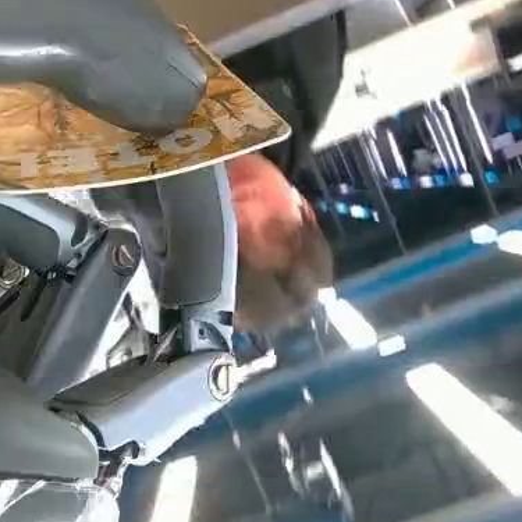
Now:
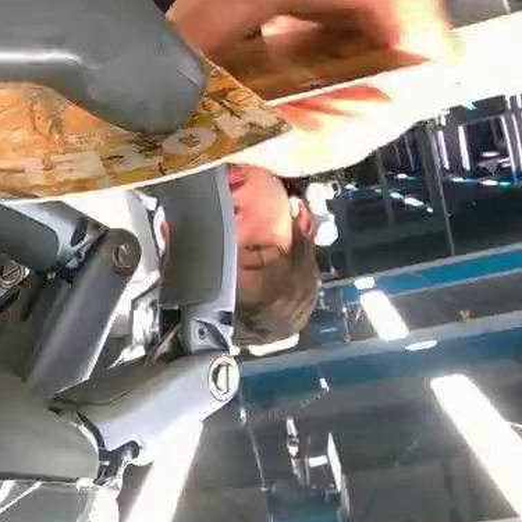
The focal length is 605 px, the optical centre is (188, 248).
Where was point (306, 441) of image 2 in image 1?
[300, 454]
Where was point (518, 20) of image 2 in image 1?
[420, 32]
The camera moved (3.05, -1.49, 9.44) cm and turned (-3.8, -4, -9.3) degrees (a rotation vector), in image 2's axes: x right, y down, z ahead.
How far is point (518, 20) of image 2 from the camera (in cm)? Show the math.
Match in image 1: (420, 32)
Lens distortion: small
Corrected for the turn = (420, 32) rotated by (3.8, 4, 9.3) degrees = (514, 25)
Disparity in y = 25 − 20 = 5 px, too small to triangulate
Depth by eye ≈ 226.7 cm
